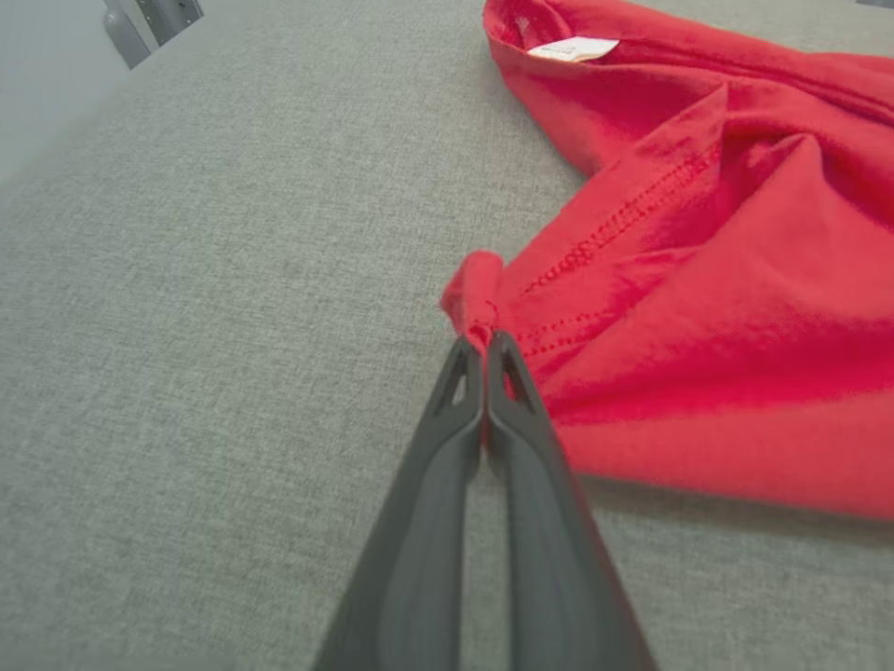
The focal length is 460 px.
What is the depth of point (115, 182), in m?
0.204
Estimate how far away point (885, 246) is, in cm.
13.8
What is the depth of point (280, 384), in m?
0.145
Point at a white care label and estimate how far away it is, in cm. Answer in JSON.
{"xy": [572, 49], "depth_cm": 19.8}
